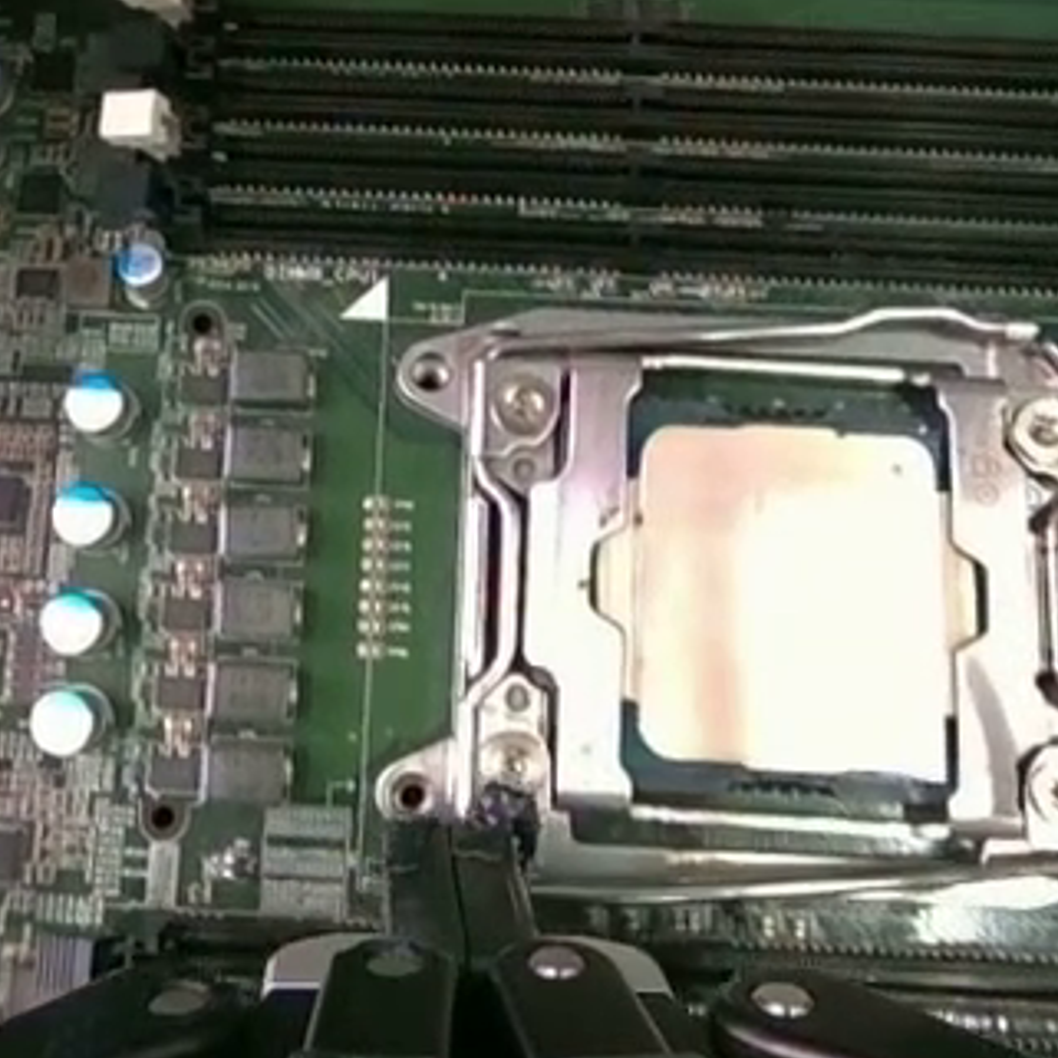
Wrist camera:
Edge to edge, how wide is the cpu at (779,571)?

1.9 inches.

